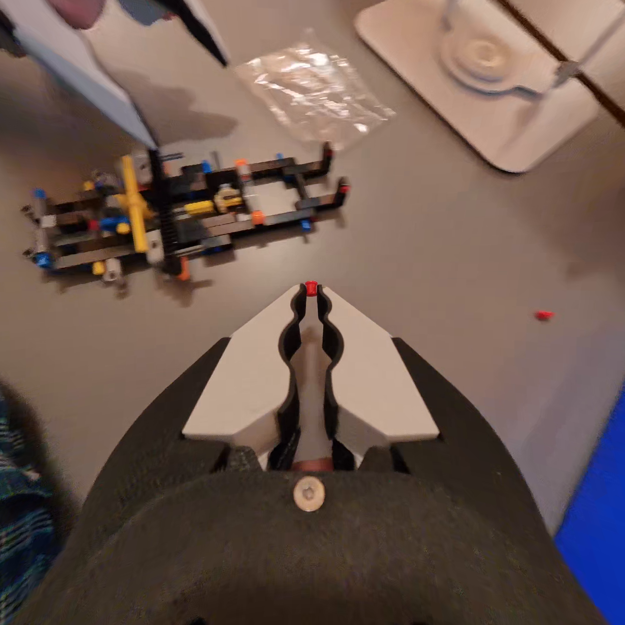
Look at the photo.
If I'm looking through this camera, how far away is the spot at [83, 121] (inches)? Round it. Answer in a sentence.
The spot at [83, 121] has a depth from the camera of 8 inches.
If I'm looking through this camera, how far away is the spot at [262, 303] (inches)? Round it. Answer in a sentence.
The spot at [262, 303] has a depth from the camera of 7 inches.
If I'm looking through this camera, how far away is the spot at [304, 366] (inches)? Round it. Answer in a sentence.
The spot at [304, 366] has a depth from the camera of 7 inches.
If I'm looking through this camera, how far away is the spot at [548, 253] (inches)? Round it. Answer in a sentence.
The spot at [548, 253] has a depth from the camera of 9 inches.
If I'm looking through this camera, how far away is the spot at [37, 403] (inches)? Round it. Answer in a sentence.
The spot at [37, 403] has a depth from the camera of 6 inches.
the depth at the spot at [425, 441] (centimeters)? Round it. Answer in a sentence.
In this image, the depth of the spot at [425, 441] is roughly 6 centimeters.
